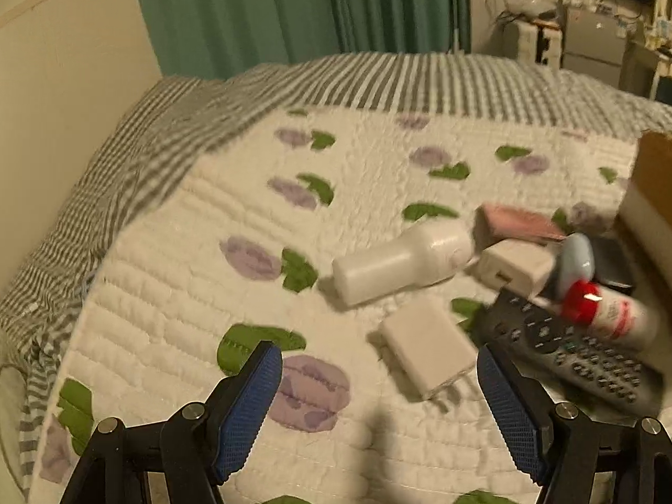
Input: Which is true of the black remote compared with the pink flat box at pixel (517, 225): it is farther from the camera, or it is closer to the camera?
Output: closer
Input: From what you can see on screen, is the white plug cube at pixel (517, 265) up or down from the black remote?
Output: up
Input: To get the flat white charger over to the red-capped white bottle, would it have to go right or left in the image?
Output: right
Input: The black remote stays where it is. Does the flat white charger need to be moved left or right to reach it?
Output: right
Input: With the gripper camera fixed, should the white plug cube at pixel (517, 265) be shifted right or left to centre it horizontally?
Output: left
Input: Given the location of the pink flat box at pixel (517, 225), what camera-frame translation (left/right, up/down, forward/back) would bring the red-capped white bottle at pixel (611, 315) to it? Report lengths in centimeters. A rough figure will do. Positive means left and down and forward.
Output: 4, -7, 8
